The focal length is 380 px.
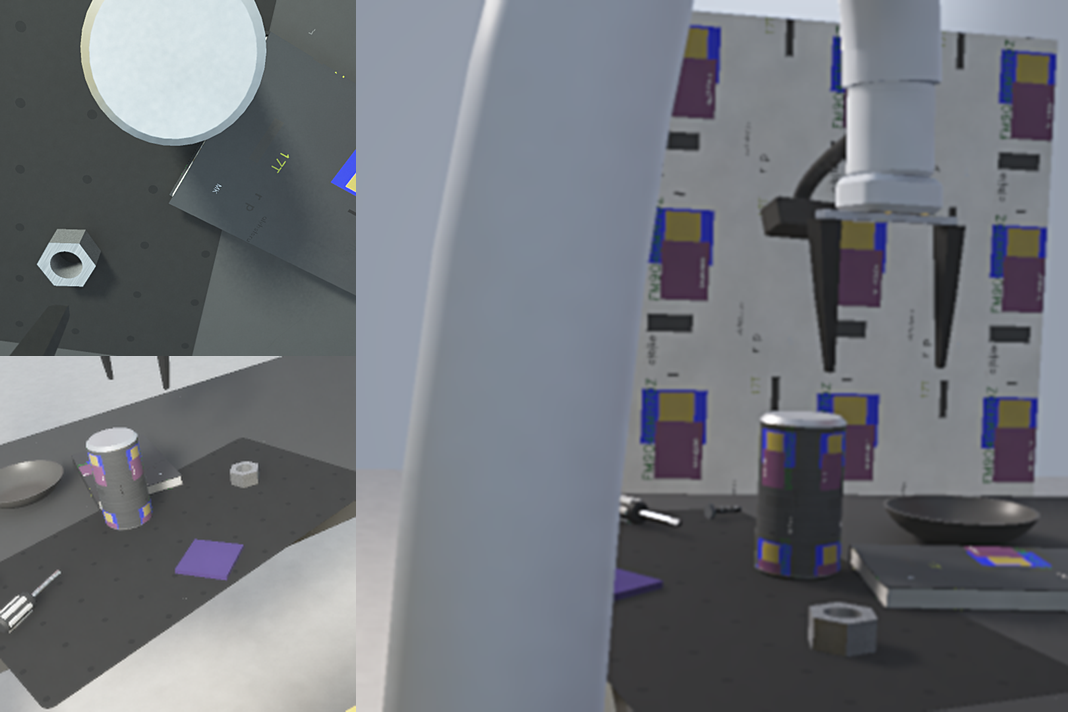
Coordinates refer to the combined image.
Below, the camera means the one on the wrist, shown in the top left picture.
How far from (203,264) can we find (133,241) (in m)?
0.06

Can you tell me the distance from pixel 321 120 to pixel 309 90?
2.2 centimetres

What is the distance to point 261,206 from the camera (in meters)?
0.27

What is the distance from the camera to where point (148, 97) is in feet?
0.45

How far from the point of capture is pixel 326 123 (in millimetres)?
248

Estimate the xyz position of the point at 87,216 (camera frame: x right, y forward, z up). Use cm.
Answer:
(-7.0, 29.4, -3.0)

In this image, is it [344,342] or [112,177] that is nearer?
[112,177]

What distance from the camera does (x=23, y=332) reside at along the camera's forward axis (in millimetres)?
339

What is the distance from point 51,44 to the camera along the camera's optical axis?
0.25m

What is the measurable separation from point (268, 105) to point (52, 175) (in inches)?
6.35

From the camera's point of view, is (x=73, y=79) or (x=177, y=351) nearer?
(x=73, y=79)

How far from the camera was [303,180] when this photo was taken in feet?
0.87

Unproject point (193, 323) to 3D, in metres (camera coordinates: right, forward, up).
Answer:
(0.014, 0.333, -0.127)

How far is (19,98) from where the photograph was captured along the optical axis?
0.853 ft

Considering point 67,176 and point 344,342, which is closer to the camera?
point 67,176

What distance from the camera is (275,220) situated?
276 millimetres

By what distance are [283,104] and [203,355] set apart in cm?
23.8
